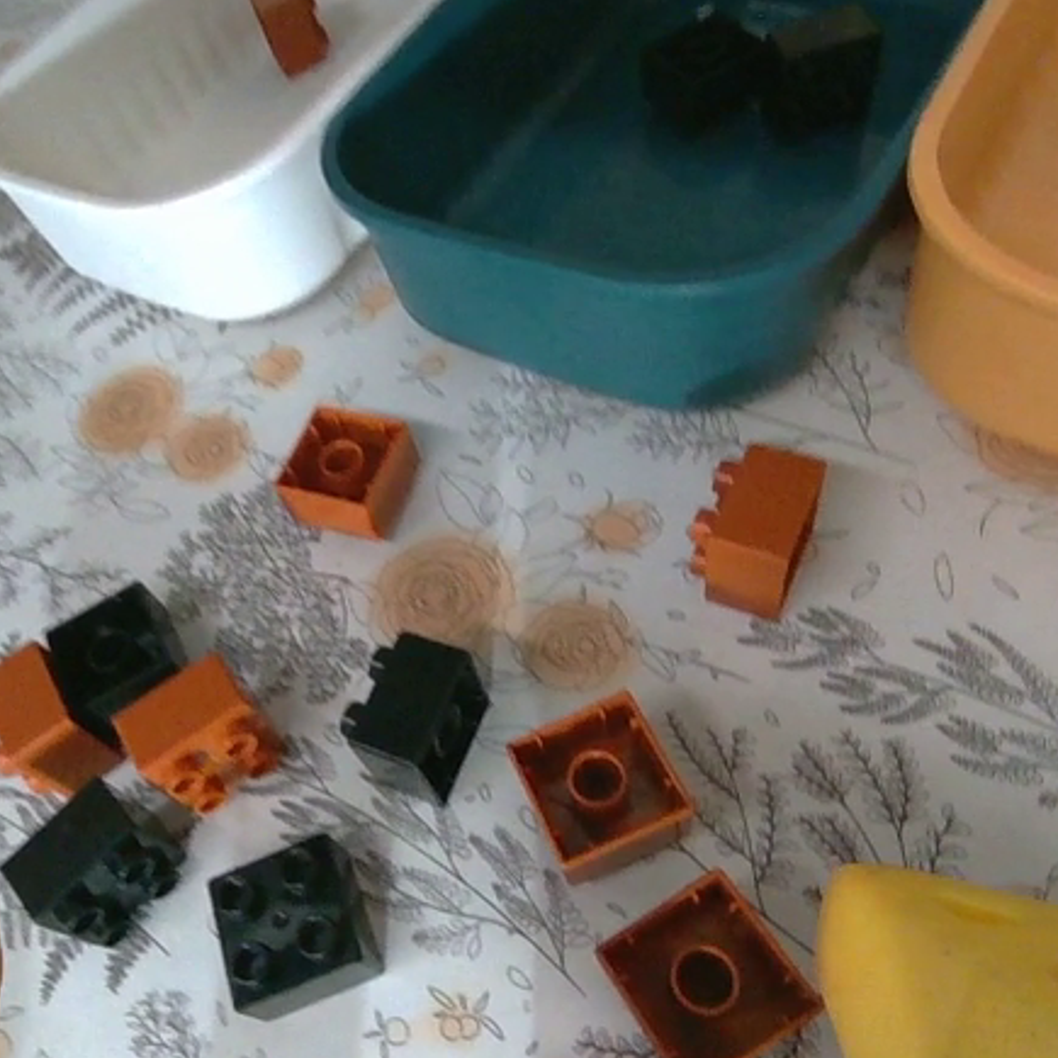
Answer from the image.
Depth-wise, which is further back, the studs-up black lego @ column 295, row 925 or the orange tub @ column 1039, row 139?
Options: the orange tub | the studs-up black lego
the orange tub
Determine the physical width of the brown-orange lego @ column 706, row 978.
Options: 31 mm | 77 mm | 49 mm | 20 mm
31 mm
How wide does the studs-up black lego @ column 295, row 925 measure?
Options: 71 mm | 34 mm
34 mm
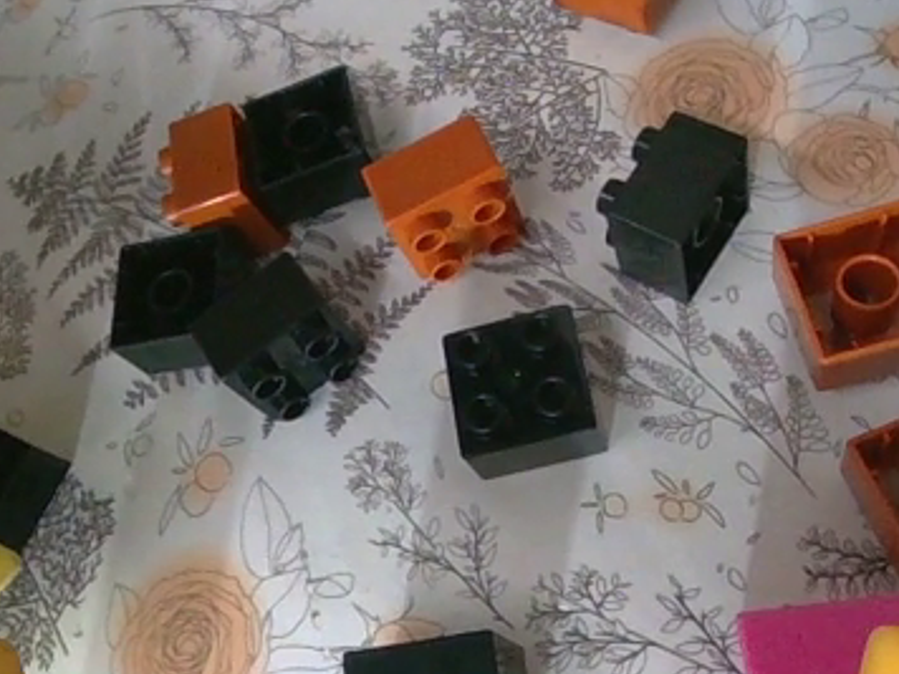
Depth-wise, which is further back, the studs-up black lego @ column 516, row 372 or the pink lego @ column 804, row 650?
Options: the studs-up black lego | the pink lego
the studs-up black lego
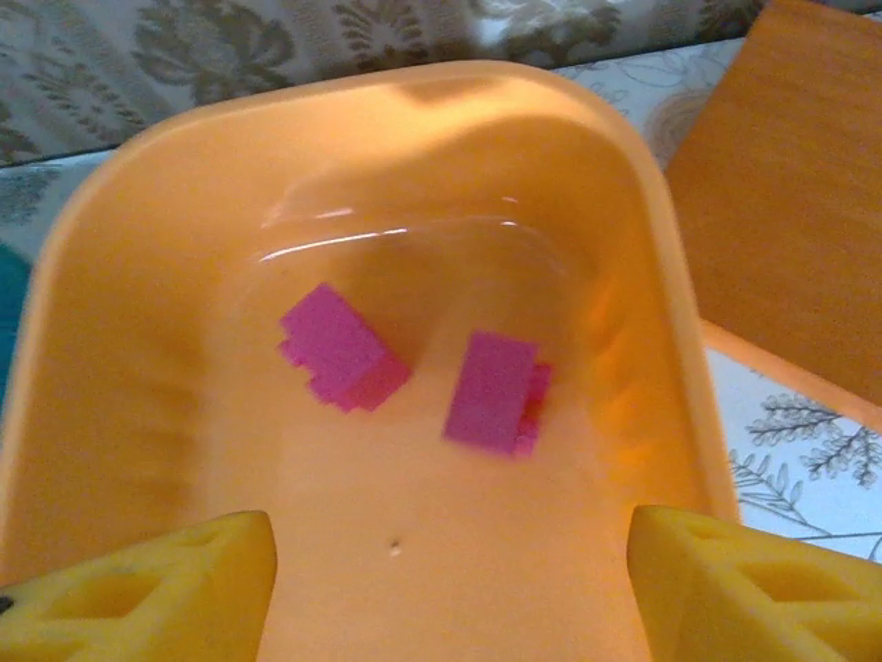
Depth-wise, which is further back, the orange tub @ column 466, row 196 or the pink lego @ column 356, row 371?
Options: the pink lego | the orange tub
the orange tub
